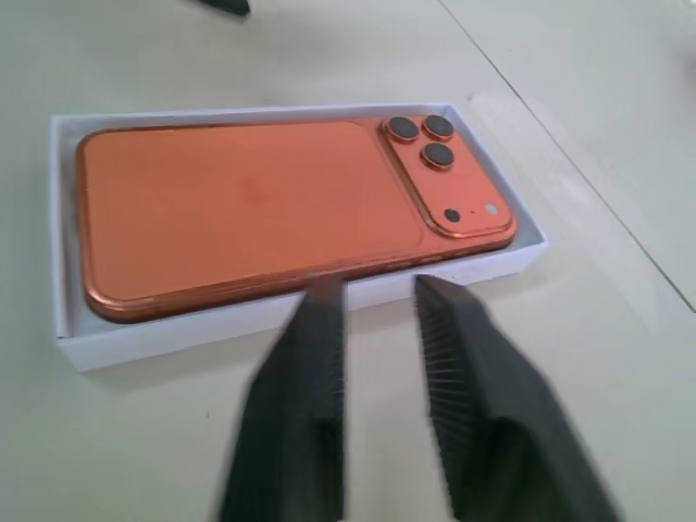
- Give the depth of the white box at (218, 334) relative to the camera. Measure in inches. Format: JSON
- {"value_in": 5.8}
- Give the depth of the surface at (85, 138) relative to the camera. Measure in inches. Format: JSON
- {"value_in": 6.2}
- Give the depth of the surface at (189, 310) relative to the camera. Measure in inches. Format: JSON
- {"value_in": 5.3}
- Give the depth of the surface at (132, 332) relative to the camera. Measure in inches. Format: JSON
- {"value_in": 5.0}
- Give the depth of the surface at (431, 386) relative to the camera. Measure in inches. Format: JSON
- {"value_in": 3.3}
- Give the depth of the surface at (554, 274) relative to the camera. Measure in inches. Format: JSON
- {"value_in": 8.3}
